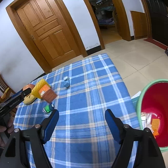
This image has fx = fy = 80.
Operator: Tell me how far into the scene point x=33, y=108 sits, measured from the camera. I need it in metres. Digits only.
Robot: 0.283
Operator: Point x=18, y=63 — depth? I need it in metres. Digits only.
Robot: 1.196
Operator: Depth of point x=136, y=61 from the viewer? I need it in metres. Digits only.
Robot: 1.064
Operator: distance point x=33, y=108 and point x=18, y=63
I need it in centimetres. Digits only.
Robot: 155.1
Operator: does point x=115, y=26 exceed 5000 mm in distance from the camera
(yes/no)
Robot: no
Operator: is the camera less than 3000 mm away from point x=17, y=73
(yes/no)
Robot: yes
